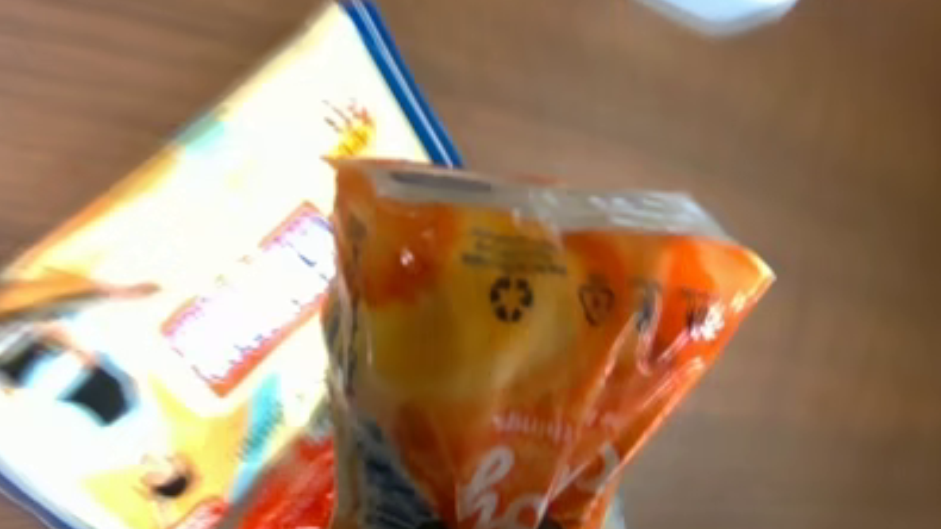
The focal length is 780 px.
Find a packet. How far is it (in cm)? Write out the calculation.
Position in the image: (122, 382)
Endpoints: (111, 192), (297, 434)
Size in pixels = √((297 - 111)² + (434 - 192)²) = 305 px
Physical size ≈ 11.6 cm
Depth = focal length · physical size / size in pixels = 780 · 11.6 / 305 = 29.7 cm
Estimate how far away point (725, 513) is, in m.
0.535
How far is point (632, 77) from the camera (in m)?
0.427
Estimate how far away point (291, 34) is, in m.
0.326
